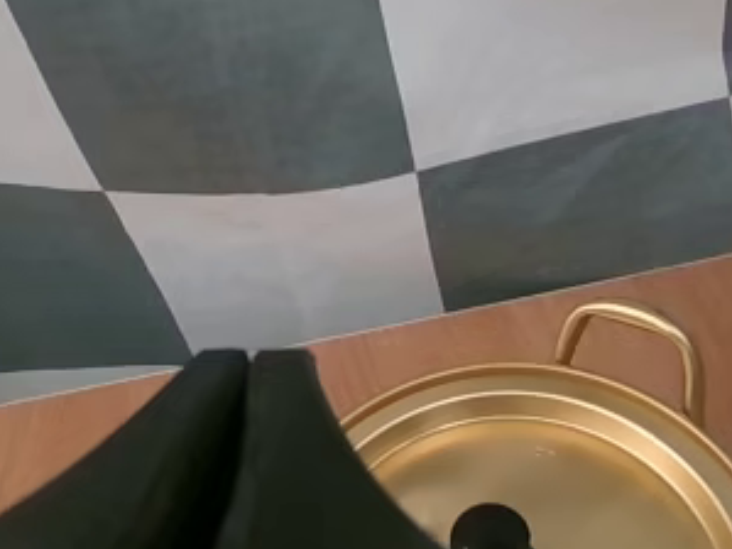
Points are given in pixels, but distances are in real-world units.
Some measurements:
What's the straight distance from point (x=515, y=224) over to point (x=57, y=447)? Answer: 9.6 inches
Distance of point (x=637, y=469) relative to point (x=397, y=290)? Answer: 7.2 inches
What's the depth to point (x=388, y=376)? Answer: 18.2 inches
What distance is point (x=57, y=447) from the camera at? Answer: 18.4 inches
What's the camera's distance to point (x=397, y=290)? Answer: 19.3 inches
Determine whether point (x=637, y=469) is located at a distance greater than 10 inches from the camera. Write 1 for yes and 0 for no. Answer: 1
